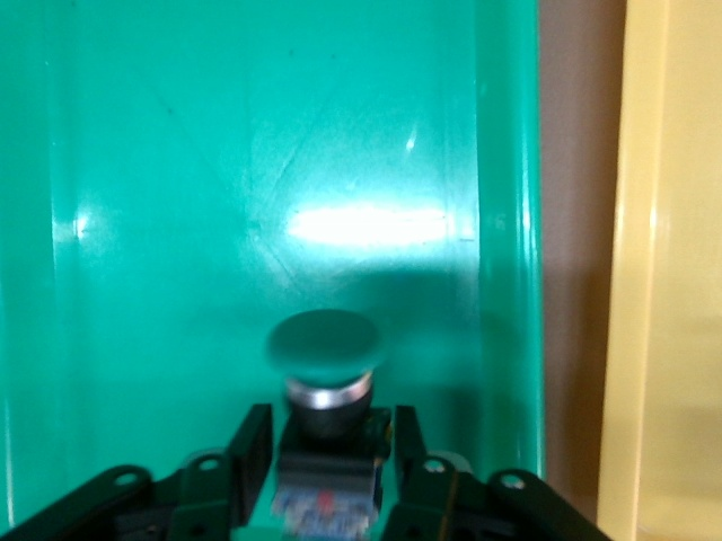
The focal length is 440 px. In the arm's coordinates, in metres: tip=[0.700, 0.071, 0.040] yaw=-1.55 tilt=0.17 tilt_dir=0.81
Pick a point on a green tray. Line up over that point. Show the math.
Green tray: at (223, 168)
Where the gripper would land: (335, 431)
Error right in the image ≈ -0.059 m
Error up in the image ≈ 0.111 m
Image right, in the arm's axes = (cos(yaw), sin(yaw)) = (cos(-1.55), sin(-1.55)) = (0.021, -1.000)
Image up, in the arm's axes = (-sin(yaw), cos(yaw)) = (1.000, 0.021)
Move = error right × image right + error up × image up = -0.059 × (0.021, -1.000) + 0.111 × (1.000, 0.021) = (0.110, 0.061) m
Target = tip + move = (0.700, 0.071) + (0.110, 0.061) = (0.810, 0.132) m
Distance to move = √(0.110² + 0.061²) = 0.126 m
Lined up already (within 0.02 m)? 0.126 ≥ 0.02, so no
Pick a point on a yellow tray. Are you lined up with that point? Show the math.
Yellow tray: at (660, 484)
Where the gripper would land: (335, 431)
Error right in the image ≈ 0.136 m
Error up in the image ≈ -0.035 m
Image right, in the arm's axes = (cos(yaw), sin(yaw)) = (cos(-1.55), sin(-1.55)) = (0.021, -1.000)
Image up, in the arm's axes = (-sin(yaw), cos(yaw)) = (1.000, 0.021)
Move = error right × image right + error up × image up = 0.136 × (0.021, -1.000) + (-0.035) × (1.000, 0.021) = (-0.032, -0.137) m
Target = tip + move = (0.700, 0.071) + (-0.032, -0.137) = (0.668, -0.066) m
Distance to move = √((-0.032)² + (-0.137)²) = 0.141 m
Lined up (within 0.02 m)? 0.141 ≥ 0.02, so no
